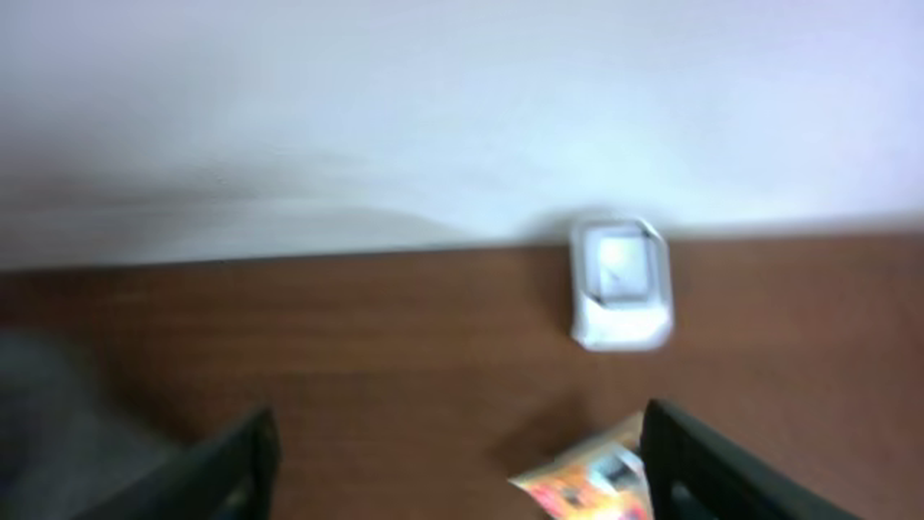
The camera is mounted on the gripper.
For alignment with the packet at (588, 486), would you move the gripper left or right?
Right
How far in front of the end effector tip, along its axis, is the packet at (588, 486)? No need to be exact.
21 cm
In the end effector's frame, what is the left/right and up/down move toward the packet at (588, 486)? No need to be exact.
Right: 11 cm / down: 29 cm
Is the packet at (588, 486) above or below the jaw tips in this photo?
Below
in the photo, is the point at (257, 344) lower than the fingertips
No
